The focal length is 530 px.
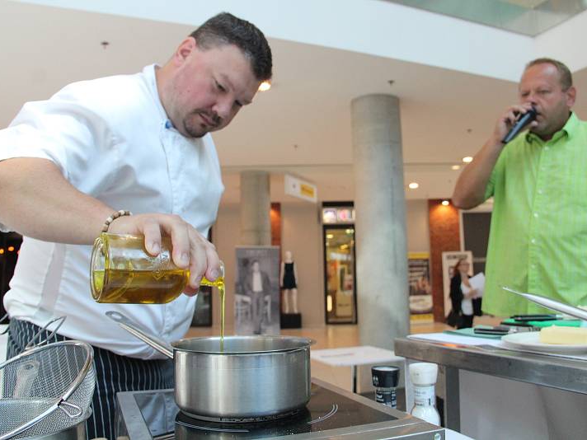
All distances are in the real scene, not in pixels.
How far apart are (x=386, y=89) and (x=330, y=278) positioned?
8.48 meters

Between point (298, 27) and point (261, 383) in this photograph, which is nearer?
point (261, 383)

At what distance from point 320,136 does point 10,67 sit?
4143 mm

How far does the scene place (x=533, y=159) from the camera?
1.90 metres

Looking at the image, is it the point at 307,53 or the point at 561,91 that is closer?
the point at 561,91

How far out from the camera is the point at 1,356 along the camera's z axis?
2.12 m

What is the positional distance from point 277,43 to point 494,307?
3498mm

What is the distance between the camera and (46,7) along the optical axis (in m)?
4.01

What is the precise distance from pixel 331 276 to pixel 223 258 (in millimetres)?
2847

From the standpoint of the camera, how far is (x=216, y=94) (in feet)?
4.01

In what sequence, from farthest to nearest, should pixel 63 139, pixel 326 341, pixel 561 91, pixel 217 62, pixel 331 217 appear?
1. pixel 331 217
2. pixel 326 341
3. pixel 561 91
4. pixel 217 62
5. pixel 63 139

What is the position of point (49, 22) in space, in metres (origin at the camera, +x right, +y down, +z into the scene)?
(-1.97, -1.59, 4.22)

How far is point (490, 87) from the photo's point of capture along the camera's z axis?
5.82 meters

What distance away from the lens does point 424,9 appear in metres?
5.19

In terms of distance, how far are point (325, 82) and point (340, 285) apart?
8864 mm

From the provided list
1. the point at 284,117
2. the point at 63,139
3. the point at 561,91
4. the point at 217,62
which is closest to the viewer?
the point at 63,139

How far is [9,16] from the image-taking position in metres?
4.13

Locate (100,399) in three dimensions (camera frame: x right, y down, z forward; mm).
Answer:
(-417, 387, 1130)

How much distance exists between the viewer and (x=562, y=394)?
41.5 inches

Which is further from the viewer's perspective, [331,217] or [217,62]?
[331,217]

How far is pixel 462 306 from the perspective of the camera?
30.0 feet

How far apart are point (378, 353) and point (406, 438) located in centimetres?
348

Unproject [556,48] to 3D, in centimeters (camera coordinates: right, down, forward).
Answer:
(274, -179, 552)
